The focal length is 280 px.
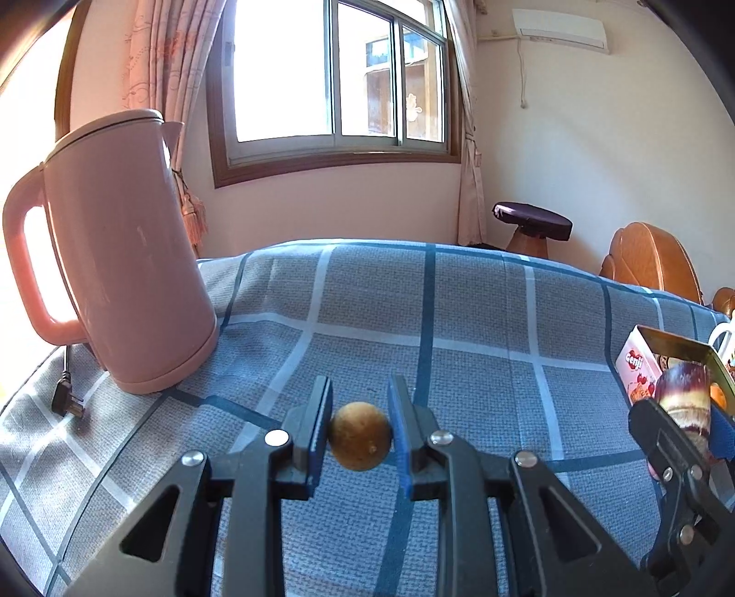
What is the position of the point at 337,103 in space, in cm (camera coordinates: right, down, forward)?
(-10.3, -99.9, 105.6)

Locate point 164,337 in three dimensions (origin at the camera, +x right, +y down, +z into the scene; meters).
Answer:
(-0.163, 0.020, 0.194)

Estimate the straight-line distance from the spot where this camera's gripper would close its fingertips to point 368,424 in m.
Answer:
0.034

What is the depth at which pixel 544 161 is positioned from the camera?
1.663 meters

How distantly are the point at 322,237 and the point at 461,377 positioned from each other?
3.788ft

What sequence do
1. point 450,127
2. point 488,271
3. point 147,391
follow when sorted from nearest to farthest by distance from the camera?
point 147,391, point 488,271, point 450,127

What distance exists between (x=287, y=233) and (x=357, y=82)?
0.939 m

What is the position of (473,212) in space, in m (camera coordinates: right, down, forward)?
(0.948, -0.844, 2.082)

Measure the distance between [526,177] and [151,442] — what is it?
2605 millimetres

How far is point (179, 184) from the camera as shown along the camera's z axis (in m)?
0.638

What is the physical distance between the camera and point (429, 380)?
209 mm

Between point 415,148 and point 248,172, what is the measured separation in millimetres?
1191

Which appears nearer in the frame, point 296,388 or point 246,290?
point 296,388

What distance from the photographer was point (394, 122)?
140.9 centimetres

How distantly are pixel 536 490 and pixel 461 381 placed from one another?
158 millimetres

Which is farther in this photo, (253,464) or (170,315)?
(170,315)

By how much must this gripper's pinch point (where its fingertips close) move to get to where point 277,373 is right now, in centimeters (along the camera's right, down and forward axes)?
(-6.3, 1.1, 7.8)

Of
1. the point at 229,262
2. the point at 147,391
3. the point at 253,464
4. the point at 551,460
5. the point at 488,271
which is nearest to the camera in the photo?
the point at 253,464

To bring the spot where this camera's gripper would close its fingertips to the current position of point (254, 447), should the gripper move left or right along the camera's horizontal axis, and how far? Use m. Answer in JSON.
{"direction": "left", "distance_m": 0.031}

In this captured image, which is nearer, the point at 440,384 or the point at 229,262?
the point at 440,384

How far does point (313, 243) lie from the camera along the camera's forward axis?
11.96 inches

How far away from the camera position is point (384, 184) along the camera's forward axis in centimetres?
142.3

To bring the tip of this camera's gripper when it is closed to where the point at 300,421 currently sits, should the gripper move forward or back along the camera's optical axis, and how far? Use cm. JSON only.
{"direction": "back", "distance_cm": 4.1}

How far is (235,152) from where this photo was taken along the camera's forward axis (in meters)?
0.850

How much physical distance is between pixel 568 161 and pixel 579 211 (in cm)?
42.5

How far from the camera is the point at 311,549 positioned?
10.6 centimetres

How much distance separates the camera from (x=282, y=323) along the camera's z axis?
0.259 meters
